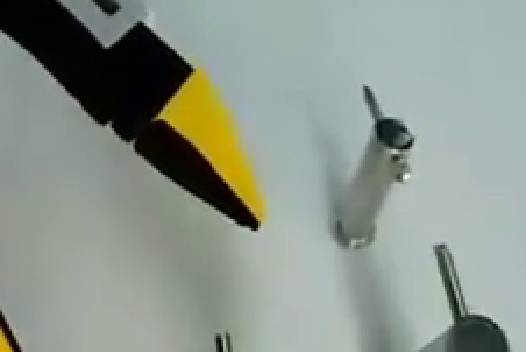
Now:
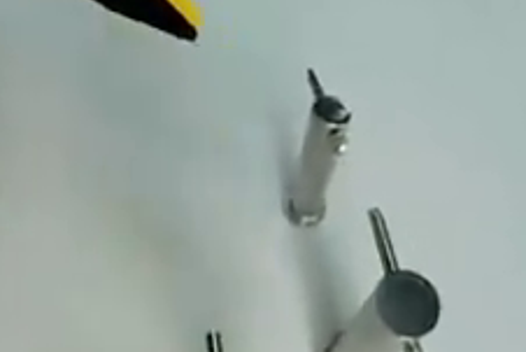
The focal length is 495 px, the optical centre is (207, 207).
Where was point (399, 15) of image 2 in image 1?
[440, 19]
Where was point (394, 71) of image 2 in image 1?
[439, 80]
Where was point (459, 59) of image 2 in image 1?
[503, 68]
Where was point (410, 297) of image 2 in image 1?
[481, 346]
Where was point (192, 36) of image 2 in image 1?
moved
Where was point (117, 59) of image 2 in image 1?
hidden
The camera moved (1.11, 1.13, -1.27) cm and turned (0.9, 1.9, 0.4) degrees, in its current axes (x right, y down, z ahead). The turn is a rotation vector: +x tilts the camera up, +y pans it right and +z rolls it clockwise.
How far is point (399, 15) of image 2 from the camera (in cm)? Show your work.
Match in image 1: (440, 19)
Lens distortion: too large to triangulate
Depth ≈ 28.8 cm
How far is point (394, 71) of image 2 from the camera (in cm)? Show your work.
Match in image 1: (439, 80)
Lens distortion: too large to triangulate
Depth ≈ 25.8 cm
